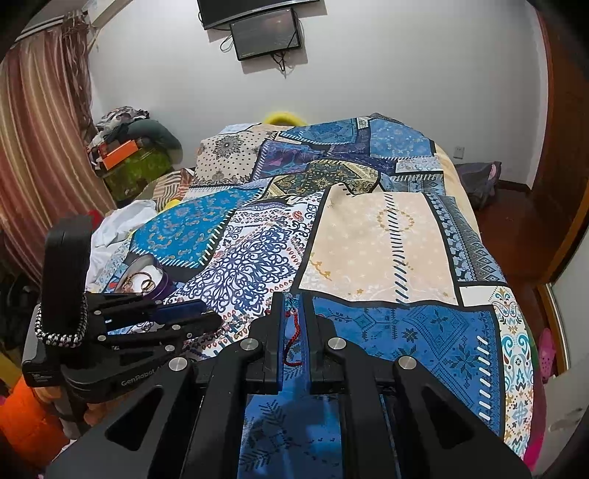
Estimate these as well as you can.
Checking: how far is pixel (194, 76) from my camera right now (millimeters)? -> 1182 mm
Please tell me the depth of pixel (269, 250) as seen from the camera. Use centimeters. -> 24.9 cm
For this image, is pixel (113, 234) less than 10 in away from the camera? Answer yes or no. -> no
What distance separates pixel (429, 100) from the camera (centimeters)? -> 100.9 cm
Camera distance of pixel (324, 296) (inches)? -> 8.0 in
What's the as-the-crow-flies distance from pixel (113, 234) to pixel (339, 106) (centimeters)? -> 140.6 cm
